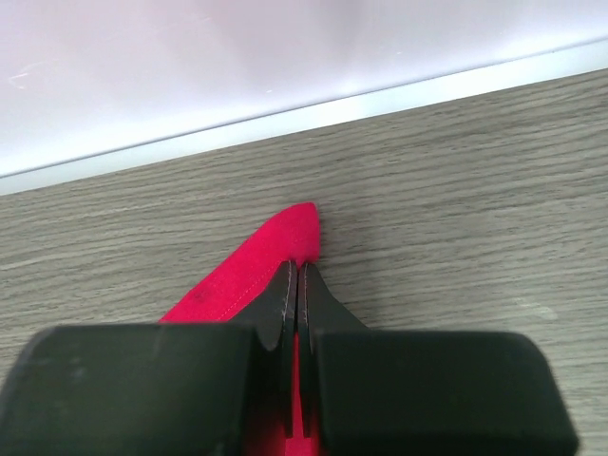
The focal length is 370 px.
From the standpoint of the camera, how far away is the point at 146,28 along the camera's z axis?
0.532ft

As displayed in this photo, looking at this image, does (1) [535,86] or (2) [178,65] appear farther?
(2) [178,65]

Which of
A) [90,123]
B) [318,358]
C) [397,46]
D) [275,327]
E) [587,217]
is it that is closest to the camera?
[318,358]

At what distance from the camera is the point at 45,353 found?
0.107ft

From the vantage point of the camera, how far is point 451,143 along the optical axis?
143mm

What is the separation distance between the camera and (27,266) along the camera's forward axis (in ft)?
0.606

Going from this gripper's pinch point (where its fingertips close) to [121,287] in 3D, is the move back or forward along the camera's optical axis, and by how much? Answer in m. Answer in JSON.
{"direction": "forward", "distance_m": 0.021}

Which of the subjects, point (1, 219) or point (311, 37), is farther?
point (1, 219)

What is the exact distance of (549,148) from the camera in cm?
13.4

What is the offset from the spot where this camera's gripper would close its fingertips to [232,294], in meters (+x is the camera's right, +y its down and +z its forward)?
(-0.027, 0.009, 0.002)

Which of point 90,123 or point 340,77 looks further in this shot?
point 90,123

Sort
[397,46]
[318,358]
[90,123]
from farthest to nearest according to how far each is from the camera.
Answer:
[90,123] → [397,46] → [318,358]

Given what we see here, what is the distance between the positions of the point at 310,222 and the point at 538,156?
0.088 metres

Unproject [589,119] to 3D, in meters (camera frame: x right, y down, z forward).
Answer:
(0.102, -0.039, 0.132)

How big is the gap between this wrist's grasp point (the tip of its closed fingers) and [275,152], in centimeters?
5.2

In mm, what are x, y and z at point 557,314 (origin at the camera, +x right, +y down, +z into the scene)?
(87, 30, 127)

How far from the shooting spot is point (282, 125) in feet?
0.529

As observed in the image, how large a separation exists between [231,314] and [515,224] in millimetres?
113

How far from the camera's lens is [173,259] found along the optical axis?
0.542ft

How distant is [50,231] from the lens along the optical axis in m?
0.184

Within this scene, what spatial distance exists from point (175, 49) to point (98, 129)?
0.059 meters

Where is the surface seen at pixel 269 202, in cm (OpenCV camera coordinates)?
(-1.5, -1.0, 15.8)

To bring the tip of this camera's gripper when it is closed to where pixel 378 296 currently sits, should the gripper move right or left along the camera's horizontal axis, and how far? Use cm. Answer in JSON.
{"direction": "right", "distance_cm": 3.1}

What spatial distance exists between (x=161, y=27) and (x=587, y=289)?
0.644 ft

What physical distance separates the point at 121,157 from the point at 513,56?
17.7 cm

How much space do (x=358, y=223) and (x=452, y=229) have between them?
1.39 inches

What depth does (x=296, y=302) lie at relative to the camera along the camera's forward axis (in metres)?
0.100
